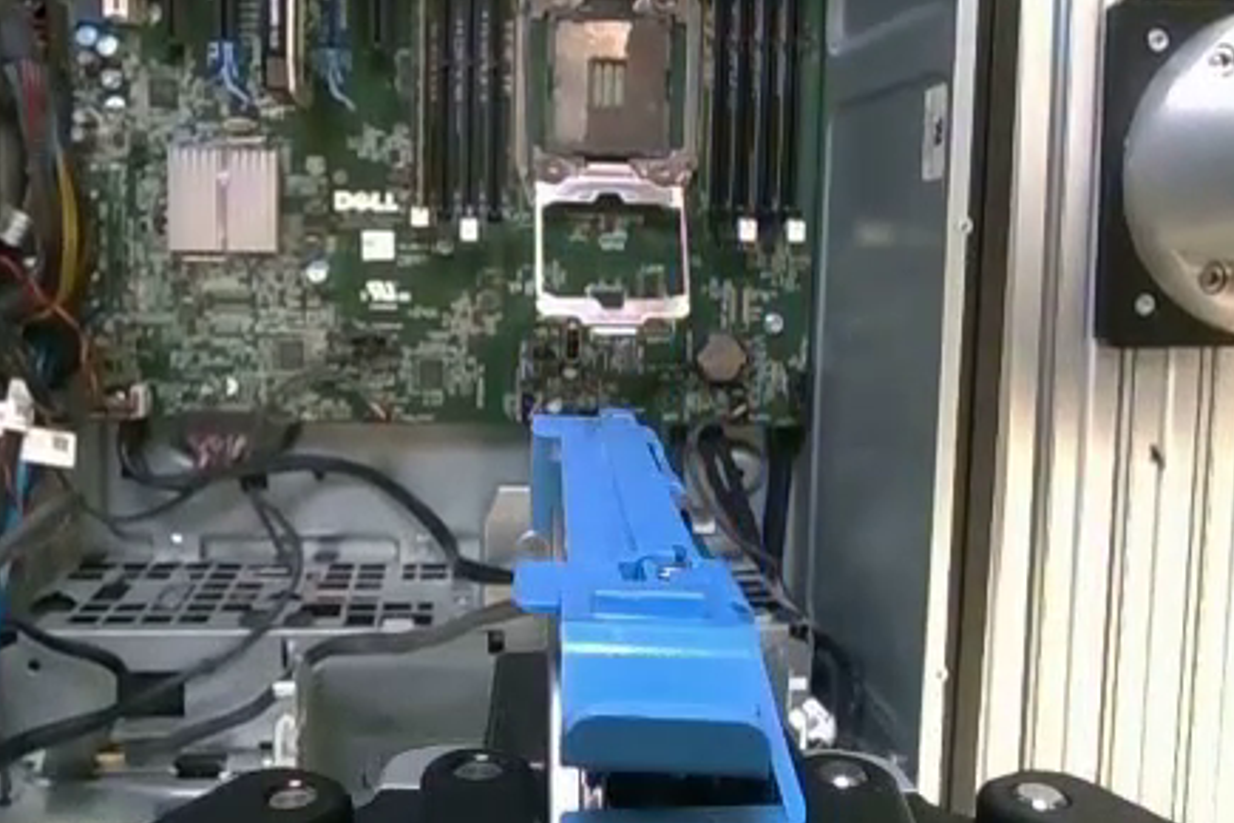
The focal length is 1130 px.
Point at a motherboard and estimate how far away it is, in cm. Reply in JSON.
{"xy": [435, 1], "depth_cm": 46.4}
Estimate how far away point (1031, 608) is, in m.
0.543
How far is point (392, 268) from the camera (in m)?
0.478
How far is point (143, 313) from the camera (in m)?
0.472
